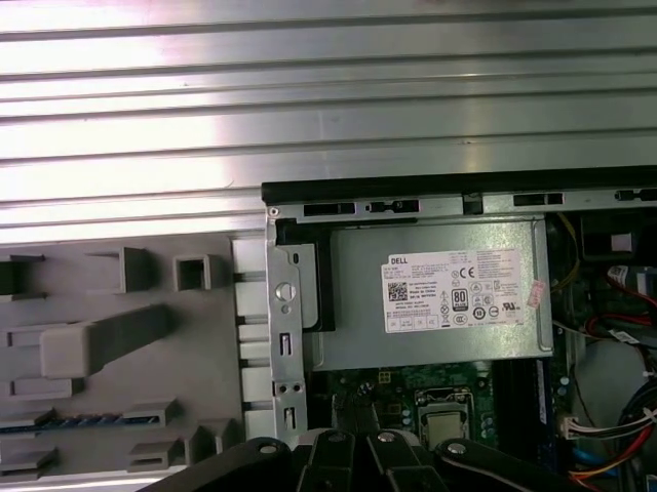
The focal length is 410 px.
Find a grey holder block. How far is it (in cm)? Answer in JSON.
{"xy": [78, 349], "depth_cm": 23.0}
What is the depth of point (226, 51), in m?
0.382
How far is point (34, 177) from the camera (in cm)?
37.8
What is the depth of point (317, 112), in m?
0.383
